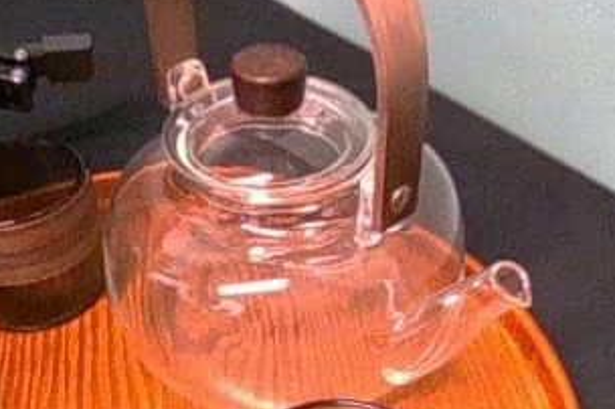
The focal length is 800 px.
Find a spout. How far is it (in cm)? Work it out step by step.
Position in the image: (433, 333)
Edges: (434, 294), (466, 343)
Span in pixels = sqrt((466 - 434)**2 + (343 - 294)**2) = 59 px
True span ~ 1.9 cm
Depth = focal length * true span / span in pixels = 800 * 1.9 / 59 = 25.8 cm
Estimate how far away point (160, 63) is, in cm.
31.1
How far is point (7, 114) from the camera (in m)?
0.503
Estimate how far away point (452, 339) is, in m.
0.268
